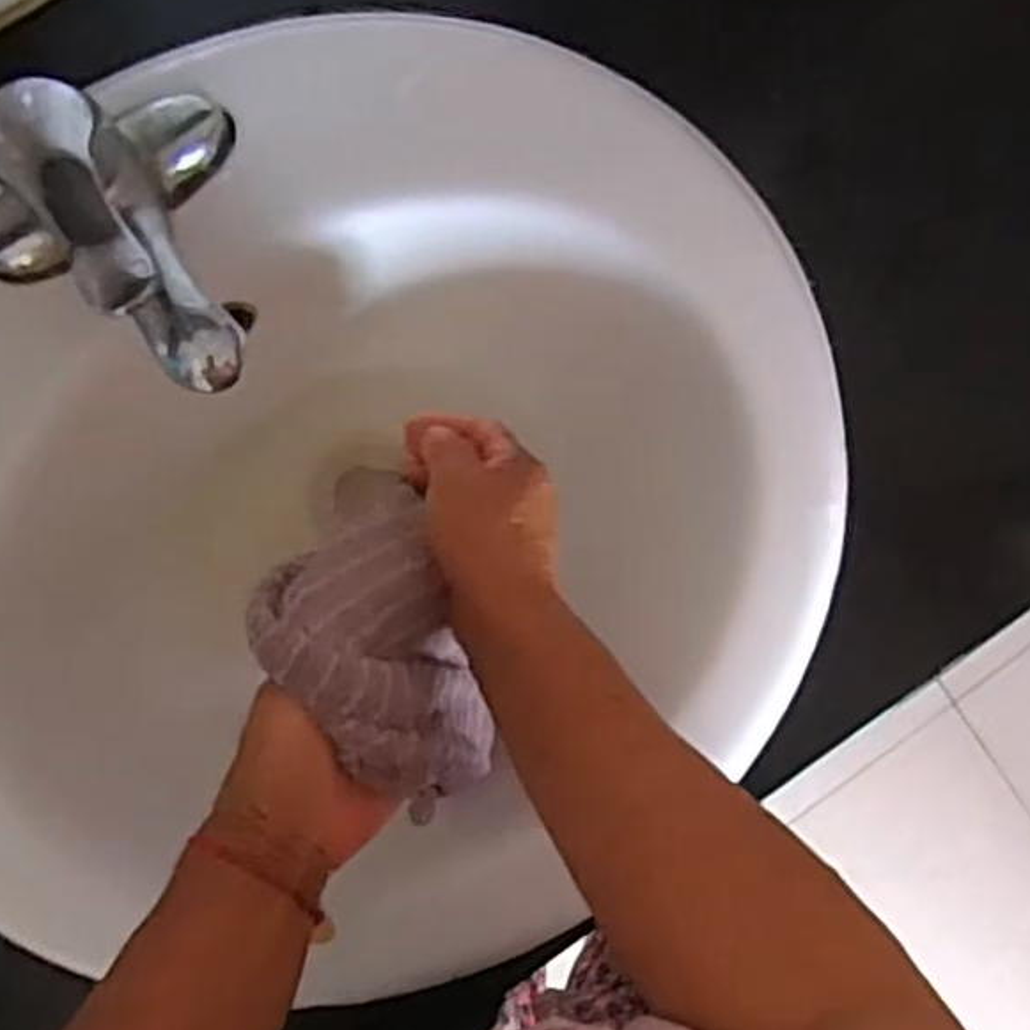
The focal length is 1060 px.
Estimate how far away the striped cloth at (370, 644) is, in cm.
45.4
